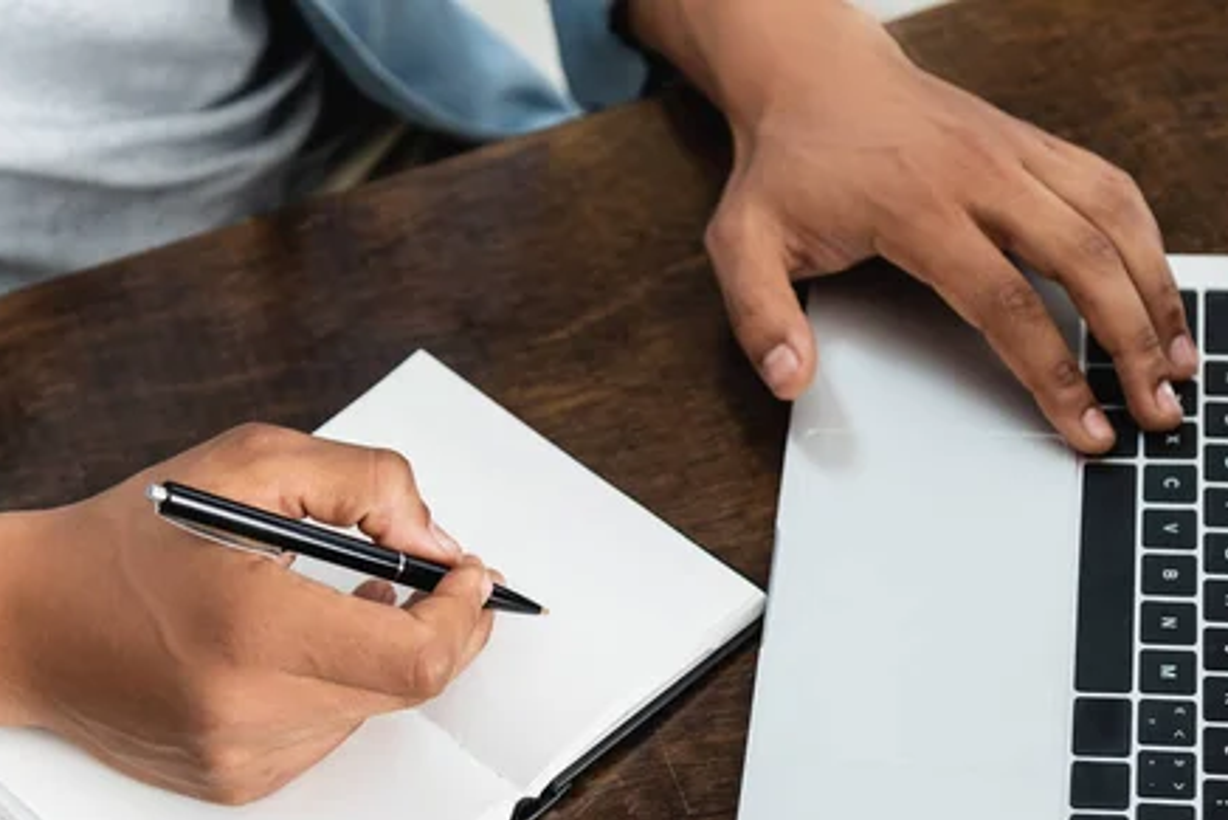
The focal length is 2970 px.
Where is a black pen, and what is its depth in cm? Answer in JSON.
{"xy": [308, 542], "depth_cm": 108.5}
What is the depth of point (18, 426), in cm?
125.7
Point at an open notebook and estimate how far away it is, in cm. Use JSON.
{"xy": [398, 770], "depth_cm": 113.2}
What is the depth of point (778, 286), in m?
1.25
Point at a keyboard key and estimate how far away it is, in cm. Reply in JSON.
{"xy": [1108, 579], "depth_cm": 117.9}
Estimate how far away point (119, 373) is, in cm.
127.1
